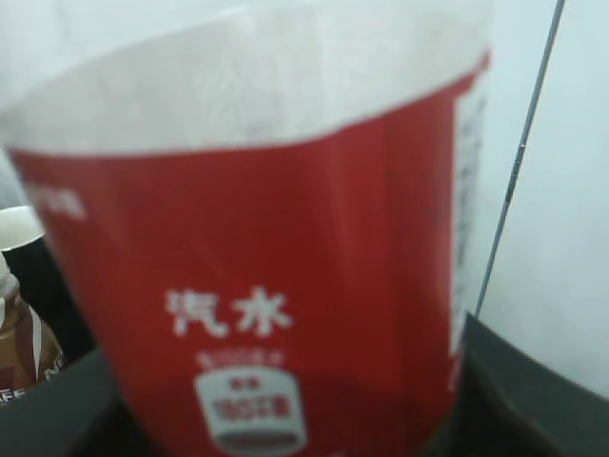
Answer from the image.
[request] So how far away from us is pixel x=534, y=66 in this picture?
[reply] 12 inches
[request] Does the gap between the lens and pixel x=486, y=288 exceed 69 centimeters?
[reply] No
